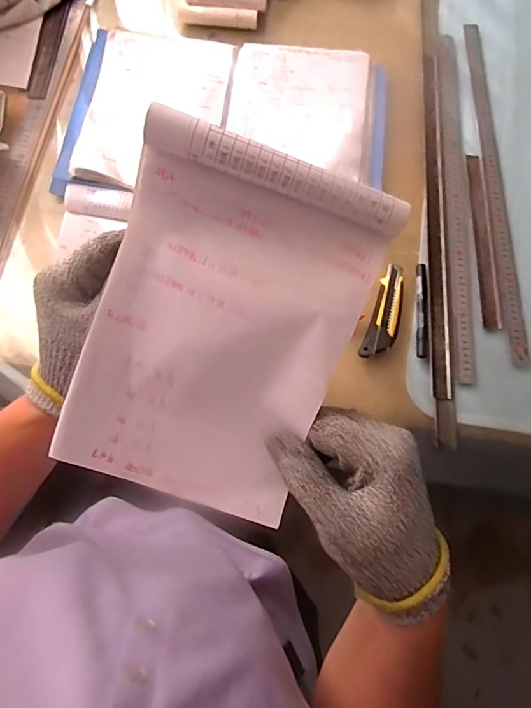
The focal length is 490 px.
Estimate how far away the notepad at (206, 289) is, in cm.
25.7
